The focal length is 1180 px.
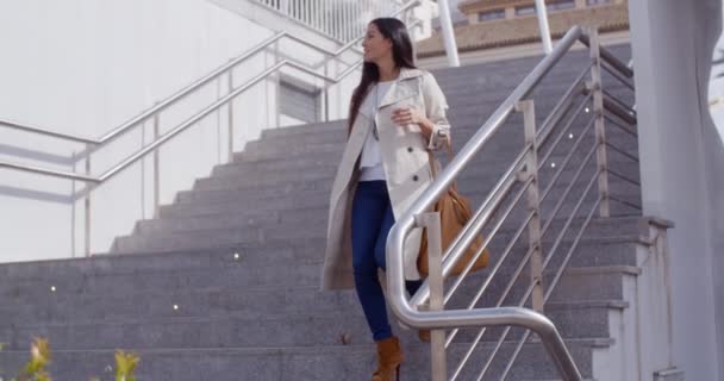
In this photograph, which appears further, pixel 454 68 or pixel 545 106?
pixel 454 68

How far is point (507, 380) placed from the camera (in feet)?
15.7

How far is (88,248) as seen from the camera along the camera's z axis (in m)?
8.72

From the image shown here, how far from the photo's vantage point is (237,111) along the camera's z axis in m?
10.8

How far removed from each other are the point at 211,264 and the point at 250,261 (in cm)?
23

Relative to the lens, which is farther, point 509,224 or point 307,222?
point 307,222

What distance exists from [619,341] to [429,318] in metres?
2.14

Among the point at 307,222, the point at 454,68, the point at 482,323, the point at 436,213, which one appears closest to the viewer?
the point at 482,323

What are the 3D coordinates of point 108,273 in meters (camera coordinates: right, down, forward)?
(-1.55, 0.51, 7.21)

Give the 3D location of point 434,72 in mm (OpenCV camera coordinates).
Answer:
(665, -1094, 10867)

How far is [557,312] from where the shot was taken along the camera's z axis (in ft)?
16.6

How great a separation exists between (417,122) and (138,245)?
14.3ft

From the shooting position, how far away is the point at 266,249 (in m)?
6.93

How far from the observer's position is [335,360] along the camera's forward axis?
5.11 m

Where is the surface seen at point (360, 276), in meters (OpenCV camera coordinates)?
(-0.01, 0.36, 4.95)

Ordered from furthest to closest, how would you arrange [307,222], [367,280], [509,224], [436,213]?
1. [307,222]
2. [509,224]
3. [367,280]
4. [436,213]

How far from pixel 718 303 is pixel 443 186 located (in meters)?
2.89

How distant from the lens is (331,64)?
1255 centimetres

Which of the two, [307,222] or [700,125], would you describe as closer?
[700,125]

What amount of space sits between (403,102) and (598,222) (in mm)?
1347

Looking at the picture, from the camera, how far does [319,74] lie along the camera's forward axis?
11633 mm

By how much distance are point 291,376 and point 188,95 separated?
527 centimetres

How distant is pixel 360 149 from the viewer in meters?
5.09
